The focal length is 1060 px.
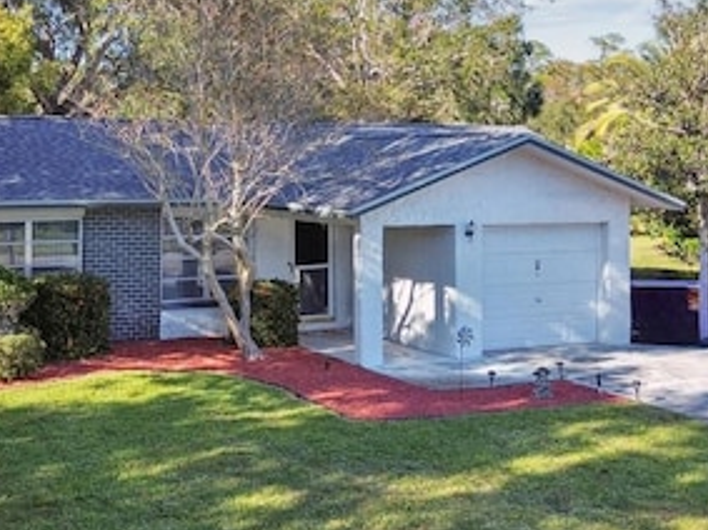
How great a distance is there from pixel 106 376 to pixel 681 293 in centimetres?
1035

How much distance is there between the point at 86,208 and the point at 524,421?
8.30m

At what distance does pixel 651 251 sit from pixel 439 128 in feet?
68.6

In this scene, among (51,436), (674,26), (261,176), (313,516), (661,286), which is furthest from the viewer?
(674,26)

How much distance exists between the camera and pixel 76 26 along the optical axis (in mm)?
32553

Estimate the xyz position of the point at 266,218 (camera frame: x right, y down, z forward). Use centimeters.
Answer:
(-159, -84, 1912)

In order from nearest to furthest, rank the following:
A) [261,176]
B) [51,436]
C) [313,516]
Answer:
1. [313,516]
2. [51,436]
3. [261,176]

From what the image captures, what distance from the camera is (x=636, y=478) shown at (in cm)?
1072

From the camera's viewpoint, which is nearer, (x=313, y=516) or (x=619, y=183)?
(x=313, y=516)

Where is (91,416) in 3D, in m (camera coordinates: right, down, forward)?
(-3.06, 1.75, 12.35)

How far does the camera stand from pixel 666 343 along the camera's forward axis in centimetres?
1956

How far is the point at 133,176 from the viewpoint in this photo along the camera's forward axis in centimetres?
1834

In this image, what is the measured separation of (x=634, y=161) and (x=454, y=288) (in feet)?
25.9

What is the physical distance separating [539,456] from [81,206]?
29.7 ft

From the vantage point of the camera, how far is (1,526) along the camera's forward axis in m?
8.48

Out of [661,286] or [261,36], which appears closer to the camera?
[261,36]

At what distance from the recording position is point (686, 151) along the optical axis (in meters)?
22.7

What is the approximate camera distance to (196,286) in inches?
781

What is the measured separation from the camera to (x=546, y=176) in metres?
17.8

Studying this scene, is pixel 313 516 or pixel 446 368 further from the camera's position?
pixel 446 368

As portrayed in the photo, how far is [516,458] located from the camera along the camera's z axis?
11.3m

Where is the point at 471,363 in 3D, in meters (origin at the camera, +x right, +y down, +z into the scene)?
(1.74, 1.46, 16.75)

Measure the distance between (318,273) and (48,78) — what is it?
44.9 feet
